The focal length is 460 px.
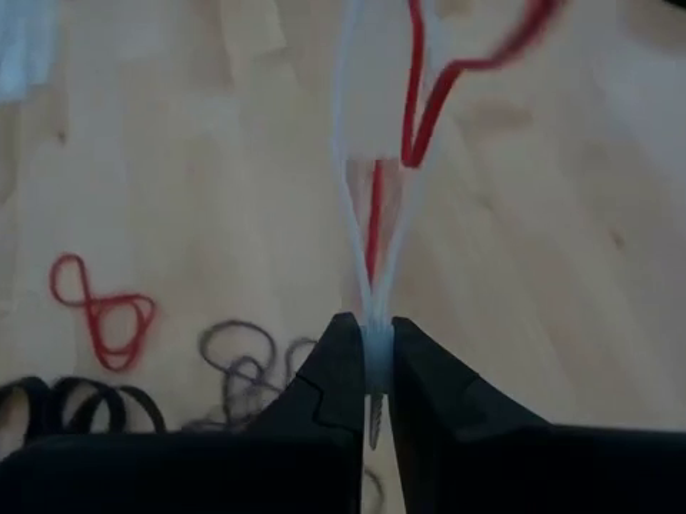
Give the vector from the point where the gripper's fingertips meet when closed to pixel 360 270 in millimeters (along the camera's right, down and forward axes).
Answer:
(4, -11, 151)

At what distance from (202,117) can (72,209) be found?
0.108 meters

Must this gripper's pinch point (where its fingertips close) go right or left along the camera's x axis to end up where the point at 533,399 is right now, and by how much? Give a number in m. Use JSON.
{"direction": "right", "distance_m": 0.085}

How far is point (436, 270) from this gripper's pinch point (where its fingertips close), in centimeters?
15.2

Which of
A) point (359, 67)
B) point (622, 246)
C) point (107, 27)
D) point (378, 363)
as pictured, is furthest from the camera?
point (107, 27)

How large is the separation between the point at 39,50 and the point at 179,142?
0.571ft

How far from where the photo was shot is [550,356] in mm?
230

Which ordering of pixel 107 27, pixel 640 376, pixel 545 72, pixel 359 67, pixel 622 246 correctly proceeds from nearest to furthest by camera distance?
1. pixel 640 376
2. pixel 622 246
3. pixel 545 72
4. pixel 359 67
5. pixel 107 27

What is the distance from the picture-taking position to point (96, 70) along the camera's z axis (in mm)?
349

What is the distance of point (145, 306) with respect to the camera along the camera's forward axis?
10.70 inches

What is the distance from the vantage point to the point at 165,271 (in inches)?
10.95

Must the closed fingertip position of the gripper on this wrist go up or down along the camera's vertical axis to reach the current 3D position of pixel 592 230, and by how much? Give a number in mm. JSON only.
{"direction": "up", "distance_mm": 33}

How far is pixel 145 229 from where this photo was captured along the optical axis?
29.1 cm

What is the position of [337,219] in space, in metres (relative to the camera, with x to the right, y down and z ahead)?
(-0.003, -0.022, 0.274)

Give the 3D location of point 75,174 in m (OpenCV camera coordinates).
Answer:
(-0.188, -0.058, 0.316)

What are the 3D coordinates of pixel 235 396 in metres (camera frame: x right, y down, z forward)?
(-0.058, 0.074, 0.244)

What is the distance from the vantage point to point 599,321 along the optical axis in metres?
0.233

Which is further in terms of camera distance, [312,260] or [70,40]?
[70,40]

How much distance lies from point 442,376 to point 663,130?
0.266 m

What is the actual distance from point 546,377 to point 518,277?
52 millimetres

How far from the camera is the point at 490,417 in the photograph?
6.1 cm

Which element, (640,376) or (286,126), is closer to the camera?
(640,376)

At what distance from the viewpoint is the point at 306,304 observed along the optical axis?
25.8 cm

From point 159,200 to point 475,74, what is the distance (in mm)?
217

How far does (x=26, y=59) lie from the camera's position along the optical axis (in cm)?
36.6

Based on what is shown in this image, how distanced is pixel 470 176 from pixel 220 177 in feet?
0.507

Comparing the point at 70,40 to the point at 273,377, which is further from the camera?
the point at 70,40
